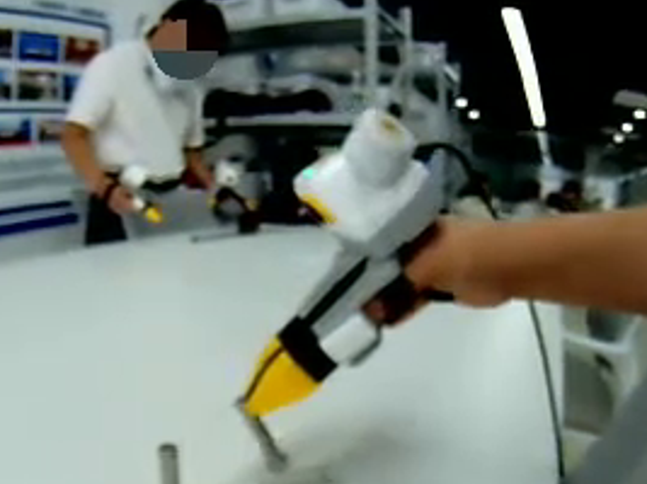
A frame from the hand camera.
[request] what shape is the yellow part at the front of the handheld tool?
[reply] it's roughly cone-shaped, narrowing toward the tip.
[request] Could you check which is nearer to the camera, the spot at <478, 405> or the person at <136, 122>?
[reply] the spot at <478, 405>
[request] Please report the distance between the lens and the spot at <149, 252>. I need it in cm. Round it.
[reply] 122cm
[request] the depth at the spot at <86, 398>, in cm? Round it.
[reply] 42cm
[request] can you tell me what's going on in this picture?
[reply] a hand holds a white and yellow gripper tool with a metal piece at its tip over a white table, while someone in a white shirt stands in the background with similar-looking gear.
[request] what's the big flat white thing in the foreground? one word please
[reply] table
